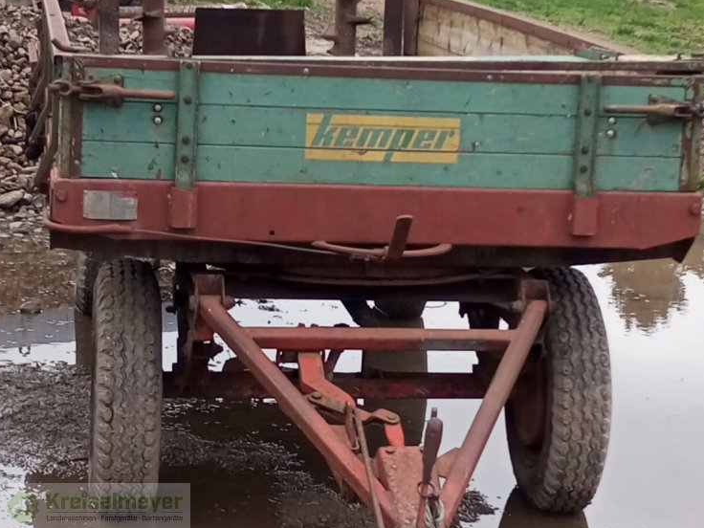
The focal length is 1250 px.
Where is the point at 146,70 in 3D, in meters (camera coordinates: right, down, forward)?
(-0.62, -0.59, 3.80)

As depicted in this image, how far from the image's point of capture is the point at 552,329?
4.48 metres

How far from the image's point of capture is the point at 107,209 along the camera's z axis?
12.6ft

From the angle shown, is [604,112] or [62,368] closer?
[604,112]

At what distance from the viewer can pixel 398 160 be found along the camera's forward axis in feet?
13.0

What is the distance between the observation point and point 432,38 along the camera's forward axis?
678 centimetres

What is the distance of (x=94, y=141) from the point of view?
3822 millimetres

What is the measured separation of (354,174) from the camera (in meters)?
3.97

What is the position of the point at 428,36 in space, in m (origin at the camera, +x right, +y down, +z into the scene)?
(0.41, -1.24, 6.82)

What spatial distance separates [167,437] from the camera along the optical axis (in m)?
5.18

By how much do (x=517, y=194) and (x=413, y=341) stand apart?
1.93 feet

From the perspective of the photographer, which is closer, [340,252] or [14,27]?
[340,252]

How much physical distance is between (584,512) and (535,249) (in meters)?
1.14

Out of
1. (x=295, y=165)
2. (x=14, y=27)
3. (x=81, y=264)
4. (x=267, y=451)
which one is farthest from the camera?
(x=14, y=27)

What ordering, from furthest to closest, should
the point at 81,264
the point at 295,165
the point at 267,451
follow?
the point at 81,264
the point at 267,451
the point at 295,165

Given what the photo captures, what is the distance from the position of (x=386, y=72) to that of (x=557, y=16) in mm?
15329

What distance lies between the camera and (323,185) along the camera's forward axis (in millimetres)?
3962

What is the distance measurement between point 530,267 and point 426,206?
1.89 ft

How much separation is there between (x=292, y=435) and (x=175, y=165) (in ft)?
5.88

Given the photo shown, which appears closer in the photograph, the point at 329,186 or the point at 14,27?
the point at 329,186

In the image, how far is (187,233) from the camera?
3915 mm

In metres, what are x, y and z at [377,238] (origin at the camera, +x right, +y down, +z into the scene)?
(0.08, -0.08, 4.00)

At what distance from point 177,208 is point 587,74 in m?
1.36
